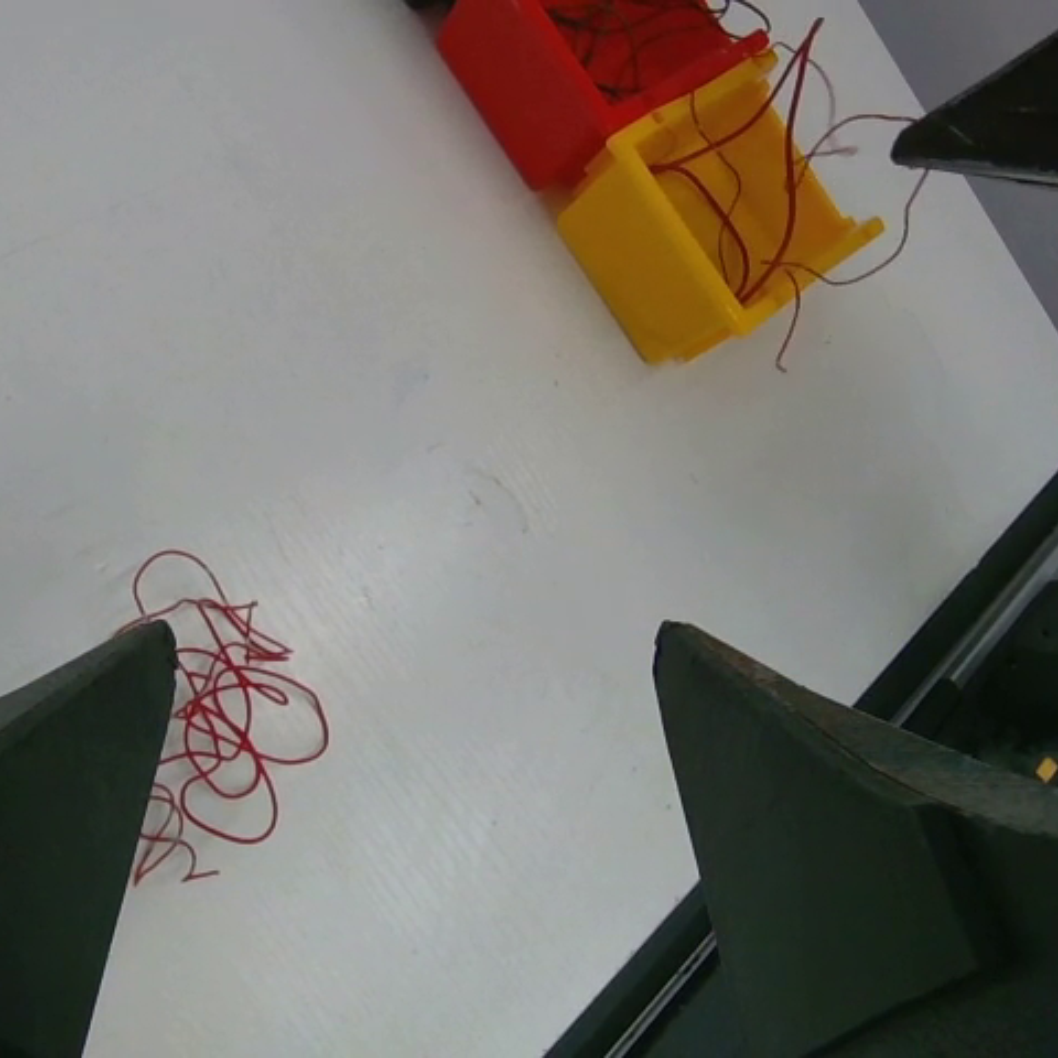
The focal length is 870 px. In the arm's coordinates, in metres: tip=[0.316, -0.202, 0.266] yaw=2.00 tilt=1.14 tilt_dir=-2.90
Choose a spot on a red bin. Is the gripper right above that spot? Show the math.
Red bin: at (556, 76)
Spot straight below the gripper: (202, 698)
Error right in the image ≈ 0.143 m
Error up in the image ≈ 0.301 m
Image right, in the arm's axes = (cos(yaw), sin(yaw)) = (cos(2.00), sin(2.00)) = (-0.416, 0.909)
Image up, in the arm's axes = (-sin(yaw), cos(yaw)) = (-0.909, -0.416)
Move = error right × image right + error up × image up = 0.143 × (-0.416, 0.909) + 0.301 × (-0.909, -0.416) = (-0.333, 0.005) m
New position = tip + move = (0.316, -0.202) + (-0.333, 0.005) = (-0.017, -0.197) m
Distance to move = √((-0.333)² + 0.005²) = 0.333 m
Lined up (within 0.02 m)? 0.333 ≥ 0.02, so no
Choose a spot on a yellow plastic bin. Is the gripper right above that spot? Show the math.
Yellow plastic bin: at (644, 232)
Spot straight below the gripper: (202, 698)
Error right in the image ≈ 0.198 m
Error up in the image ≈ 0.233 m
Image right, in the arm's axes = (cos(yaw), sin(yaw)) = (cos(2.00), sin(2.00)) = (-0.416, 0.909)
Image up, in the arm's axes = (-sin(yaw), cos(yaw)) = (-0.909, -0.416)
Move = error right × image right + error up × image up = 0.198 × (-0.416, 0.909) + 0.233 × (-0.909, -0.416) = (-0.294, 0.083) m
New position = tip + move = (0.316, -0.202) + (-0.294, 0.083) = (0.022, -0.119) m
Distance to move = √((-0.294)² + 0.083²) = 0.305 m
Lined up (within 0.02 m)? 0.305 ≥ 0.02, so no
